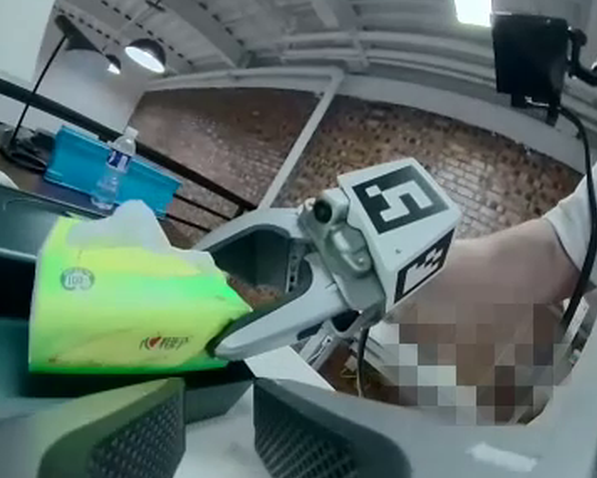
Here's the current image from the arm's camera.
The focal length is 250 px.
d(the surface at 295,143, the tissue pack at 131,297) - 2597 mm
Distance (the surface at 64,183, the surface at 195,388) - 706 mm
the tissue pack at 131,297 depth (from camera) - 100 mm
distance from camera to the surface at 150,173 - 669 mm
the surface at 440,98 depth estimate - 2056 mm
